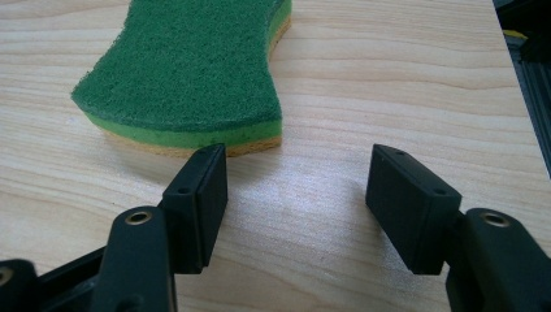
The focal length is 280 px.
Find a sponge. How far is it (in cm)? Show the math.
Position in the image: (177, 90)
Edge pixels: (82, 78), (270, 78)
Size in the image = 270 - 82 = 188 px
Actual size ≈ 7.1 cm
Depth = focal length · actual size / size in the image = 280 · 7.1 / 188 = 10.6 cm
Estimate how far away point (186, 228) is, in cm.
6.7
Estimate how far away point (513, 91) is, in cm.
13.7
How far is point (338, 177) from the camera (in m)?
0.115
